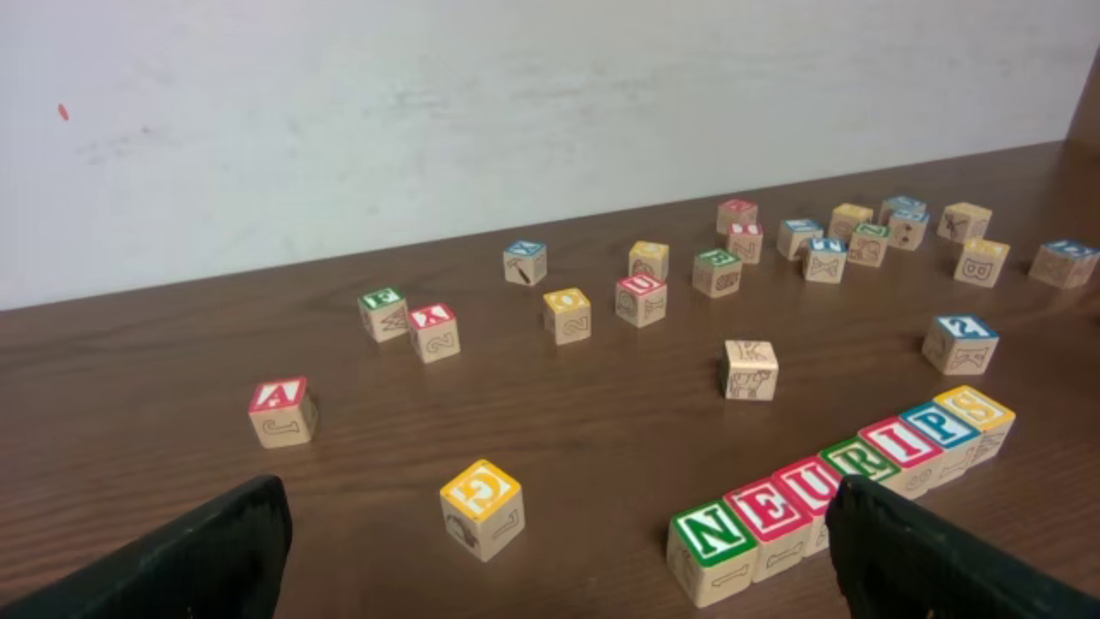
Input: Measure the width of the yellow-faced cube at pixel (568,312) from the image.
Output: 3.4 cm
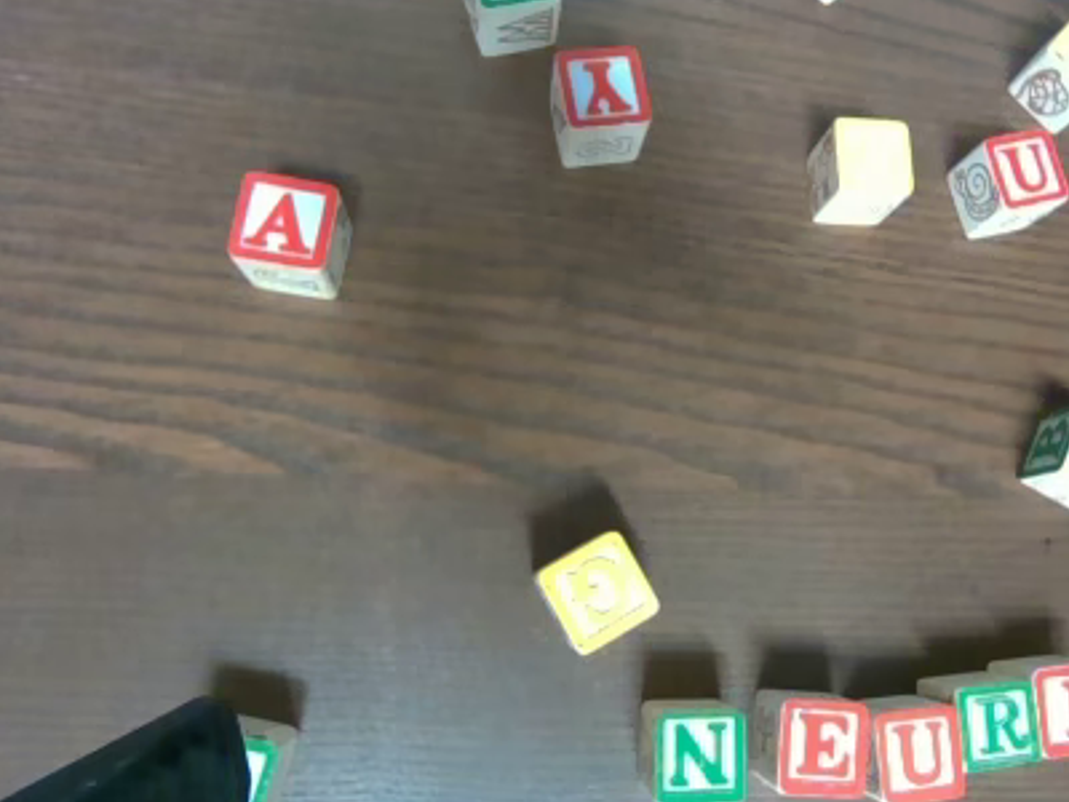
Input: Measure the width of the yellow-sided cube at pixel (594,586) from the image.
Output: 3.1 cm
